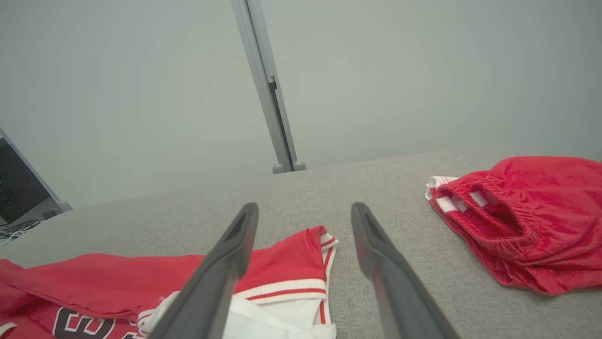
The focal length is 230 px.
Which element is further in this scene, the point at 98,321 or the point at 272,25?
the point at 272,25

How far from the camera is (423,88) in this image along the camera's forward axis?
2.049 feet

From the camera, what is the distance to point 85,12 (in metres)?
0.60

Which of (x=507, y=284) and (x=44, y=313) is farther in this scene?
(x=44, y=313)

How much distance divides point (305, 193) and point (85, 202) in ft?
3.67

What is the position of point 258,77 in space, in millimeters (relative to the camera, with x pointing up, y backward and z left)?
(317, -665, 113)

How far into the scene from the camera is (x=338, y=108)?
67.9 centimetres

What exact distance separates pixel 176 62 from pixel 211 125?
0.636 ft

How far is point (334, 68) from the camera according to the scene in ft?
2.04

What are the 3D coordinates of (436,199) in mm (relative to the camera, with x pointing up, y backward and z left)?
(-14, -264, -160)

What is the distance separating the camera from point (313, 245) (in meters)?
0.22

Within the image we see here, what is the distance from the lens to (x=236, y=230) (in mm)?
89

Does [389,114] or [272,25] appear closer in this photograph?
[272,25]

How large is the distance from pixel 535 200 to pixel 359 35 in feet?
1.80

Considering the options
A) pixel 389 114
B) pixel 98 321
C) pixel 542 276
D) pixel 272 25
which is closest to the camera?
pixel 542 276

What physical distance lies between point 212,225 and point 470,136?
2.483 feet

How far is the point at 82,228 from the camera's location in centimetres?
42.6

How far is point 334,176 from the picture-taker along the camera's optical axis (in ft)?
1.29

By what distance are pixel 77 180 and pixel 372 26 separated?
120.4 cm

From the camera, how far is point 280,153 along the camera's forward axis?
786mm

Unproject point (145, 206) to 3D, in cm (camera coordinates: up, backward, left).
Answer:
(-3.7, -44.8, 29.7)

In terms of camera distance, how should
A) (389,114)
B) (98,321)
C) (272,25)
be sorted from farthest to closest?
(389,114) → (272,25) → (98,321)

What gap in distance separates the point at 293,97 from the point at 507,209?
584mm
